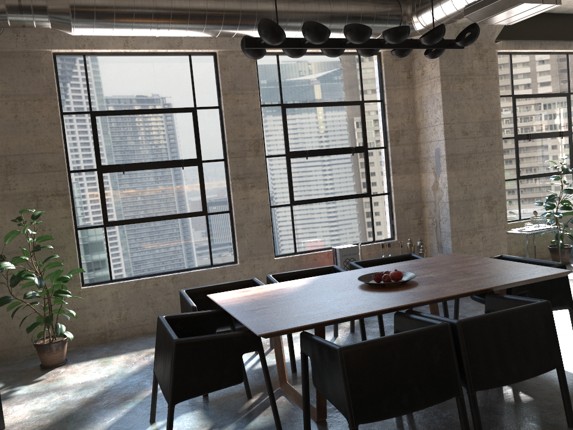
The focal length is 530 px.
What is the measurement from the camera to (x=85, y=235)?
5.83 meters

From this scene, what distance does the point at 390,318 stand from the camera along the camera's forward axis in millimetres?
5686

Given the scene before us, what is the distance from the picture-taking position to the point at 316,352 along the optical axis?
2.94 meters

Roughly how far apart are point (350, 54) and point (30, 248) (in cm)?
447

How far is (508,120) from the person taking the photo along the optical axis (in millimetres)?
7926

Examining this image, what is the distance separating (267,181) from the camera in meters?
6.50

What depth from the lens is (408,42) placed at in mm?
3999

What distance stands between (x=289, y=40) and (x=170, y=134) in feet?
9.31

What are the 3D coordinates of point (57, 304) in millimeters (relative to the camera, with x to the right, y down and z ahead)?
(-2454, 963, 5684)

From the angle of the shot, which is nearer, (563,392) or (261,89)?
(563,392)

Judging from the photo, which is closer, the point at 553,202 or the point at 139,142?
the point at 139,142

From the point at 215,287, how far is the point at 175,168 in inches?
79.9

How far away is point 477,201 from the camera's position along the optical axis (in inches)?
274

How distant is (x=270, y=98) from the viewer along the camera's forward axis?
21.5 feet

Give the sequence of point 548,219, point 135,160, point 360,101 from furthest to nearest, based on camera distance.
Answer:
point 548,219 > point 360,101 > point 135,160

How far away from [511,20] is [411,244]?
2.81 meters

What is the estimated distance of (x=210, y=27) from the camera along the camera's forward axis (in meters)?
5.52

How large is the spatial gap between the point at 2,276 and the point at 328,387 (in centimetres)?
414

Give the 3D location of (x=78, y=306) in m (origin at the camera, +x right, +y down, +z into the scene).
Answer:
(-2.26, 1.00, 5.76)

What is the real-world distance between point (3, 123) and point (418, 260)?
4357 millimetres

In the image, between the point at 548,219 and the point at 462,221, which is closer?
the point at 462,221

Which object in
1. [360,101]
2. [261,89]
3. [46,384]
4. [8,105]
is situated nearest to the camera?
[46,384]

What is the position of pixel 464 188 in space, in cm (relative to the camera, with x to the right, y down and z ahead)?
(231, -35, 688)
